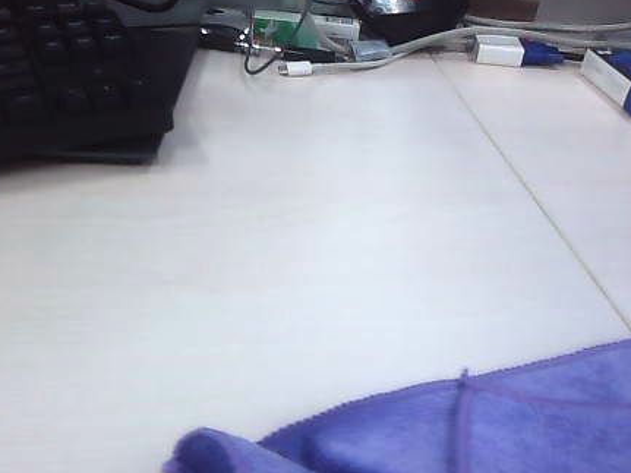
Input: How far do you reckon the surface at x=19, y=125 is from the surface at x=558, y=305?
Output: 298 mm
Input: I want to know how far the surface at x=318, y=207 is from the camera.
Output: 386 mm
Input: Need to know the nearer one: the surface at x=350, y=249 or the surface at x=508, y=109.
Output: The surface at x=350, y=249
